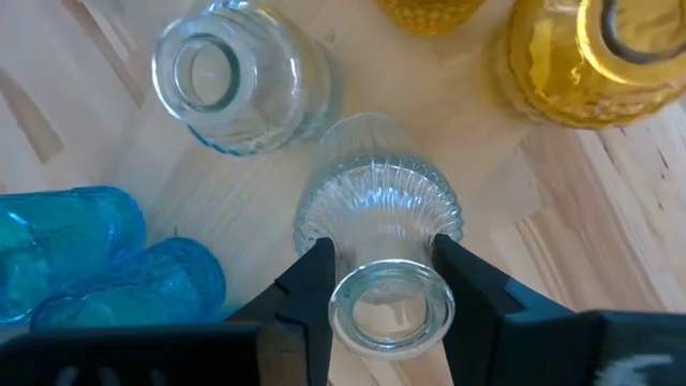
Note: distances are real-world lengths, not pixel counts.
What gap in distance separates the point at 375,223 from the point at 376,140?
0.039 metres

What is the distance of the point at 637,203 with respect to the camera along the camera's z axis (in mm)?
227

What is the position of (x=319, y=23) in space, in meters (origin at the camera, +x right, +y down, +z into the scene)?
(-0.017, -0.096, 0.196)

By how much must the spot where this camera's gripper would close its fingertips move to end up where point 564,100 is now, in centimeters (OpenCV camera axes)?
(5.8, -4.8, 0.2)

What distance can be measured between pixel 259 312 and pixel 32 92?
35.9 cm

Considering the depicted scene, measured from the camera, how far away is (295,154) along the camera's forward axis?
21.6cm

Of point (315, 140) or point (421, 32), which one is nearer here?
point (421, 32)

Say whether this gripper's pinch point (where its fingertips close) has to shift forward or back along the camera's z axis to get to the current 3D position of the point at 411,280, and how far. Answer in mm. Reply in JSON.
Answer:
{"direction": "back", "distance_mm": 24}

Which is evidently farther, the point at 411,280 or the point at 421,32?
the point at 421,32

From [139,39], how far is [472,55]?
0.244 m

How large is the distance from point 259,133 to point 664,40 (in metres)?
0.122

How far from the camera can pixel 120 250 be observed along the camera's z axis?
0.736 feet

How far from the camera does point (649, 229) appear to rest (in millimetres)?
229

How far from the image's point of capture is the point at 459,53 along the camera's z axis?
185mm

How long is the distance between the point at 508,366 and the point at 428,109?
156 mm

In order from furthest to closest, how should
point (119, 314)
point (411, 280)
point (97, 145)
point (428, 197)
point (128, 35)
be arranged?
1. point (97, 145)
2. point (128, 35)
3. point (119, 314)
4. point (428, 197)
5. point (411, 280)

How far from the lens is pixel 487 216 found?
246 mm

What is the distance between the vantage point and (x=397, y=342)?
0.089 meters

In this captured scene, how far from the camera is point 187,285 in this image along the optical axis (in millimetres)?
209

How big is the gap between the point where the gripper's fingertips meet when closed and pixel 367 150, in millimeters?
33

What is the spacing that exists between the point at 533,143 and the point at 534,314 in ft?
0.654

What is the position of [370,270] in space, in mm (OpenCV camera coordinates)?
(5, 19, 86)

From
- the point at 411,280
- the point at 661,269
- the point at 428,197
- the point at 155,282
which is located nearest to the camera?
the point at 411,280

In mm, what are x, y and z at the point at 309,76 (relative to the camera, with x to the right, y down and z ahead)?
(-17, -48, 143)

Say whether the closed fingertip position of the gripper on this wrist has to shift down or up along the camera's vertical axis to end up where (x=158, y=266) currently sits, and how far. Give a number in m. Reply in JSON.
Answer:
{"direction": "down", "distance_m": 0.025}

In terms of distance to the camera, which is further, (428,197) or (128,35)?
(128,35)

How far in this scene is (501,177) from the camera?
0.783ft
